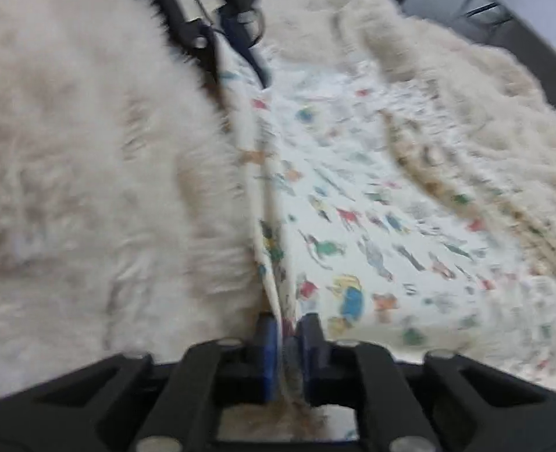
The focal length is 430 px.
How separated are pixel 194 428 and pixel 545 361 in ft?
1.302

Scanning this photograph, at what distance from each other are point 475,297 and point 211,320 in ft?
0.698

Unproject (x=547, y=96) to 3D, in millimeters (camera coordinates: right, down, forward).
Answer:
(1352, -651, 1802)

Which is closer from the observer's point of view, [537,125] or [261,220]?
[261,220]

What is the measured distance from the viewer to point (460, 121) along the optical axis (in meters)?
0.793

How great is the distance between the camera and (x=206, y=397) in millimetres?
75

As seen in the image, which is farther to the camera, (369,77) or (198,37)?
(369,77)

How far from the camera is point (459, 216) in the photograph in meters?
0.373

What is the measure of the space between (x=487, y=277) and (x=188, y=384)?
30.4 cm

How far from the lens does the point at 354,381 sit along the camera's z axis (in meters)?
0.092

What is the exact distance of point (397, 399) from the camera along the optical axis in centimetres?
7.3

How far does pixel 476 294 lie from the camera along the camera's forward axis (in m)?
0.291

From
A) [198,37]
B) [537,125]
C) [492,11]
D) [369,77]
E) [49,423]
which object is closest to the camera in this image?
[49,423]

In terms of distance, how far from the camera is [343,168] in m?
0.314

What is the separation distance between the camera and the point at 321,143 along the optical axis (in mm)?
323

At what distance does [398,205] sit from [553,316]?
0.685 feet

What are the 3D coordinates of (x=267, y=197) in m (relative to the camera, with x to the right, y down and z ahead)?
(-0.005, -0.013, 0.198)
